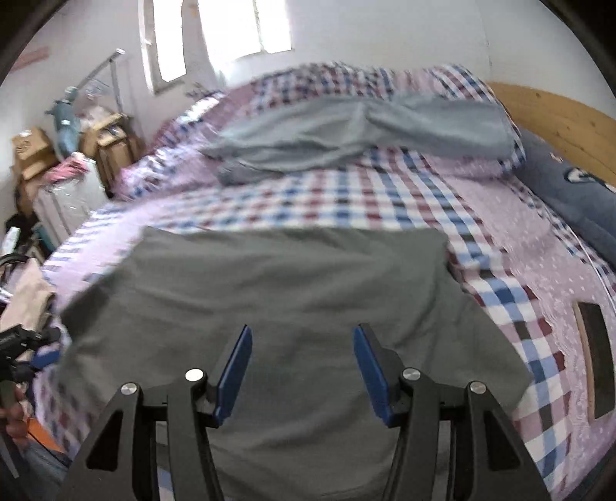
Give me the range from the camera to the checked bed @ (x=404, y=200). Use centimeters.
Around 40.2 cm
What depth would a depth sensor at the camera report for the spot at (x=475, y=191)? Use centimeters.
Around 41.6 cm
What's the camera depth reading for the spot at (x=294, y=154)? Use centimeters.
Around 58.9 cm
